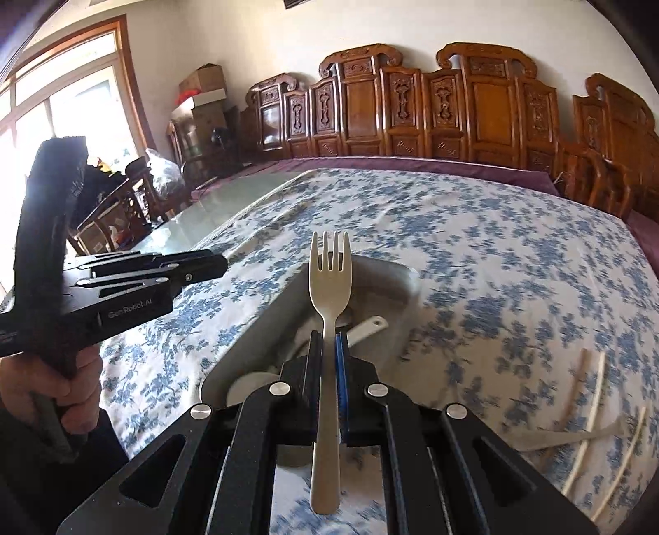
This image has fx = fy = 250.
### In this picture, how far from the camera is point x=347, y=113 in meters?
1.231 meters.

### How much distance separates the camera from point x=396, y=134 in meters?
1.141 meters.

### Range to point x=465, y=240 in meters?
0.347 meters.

### How much farther from the camera is point x=227, y=211 than point x=332, y=278 in meters?
0.502 meters.

### What's the range from the camera to point x=160, y=260 in meters?
0.158 meters.

### Distance, point x=227, y=211 to point x=491, y=323 in meters?
0.663 meters.

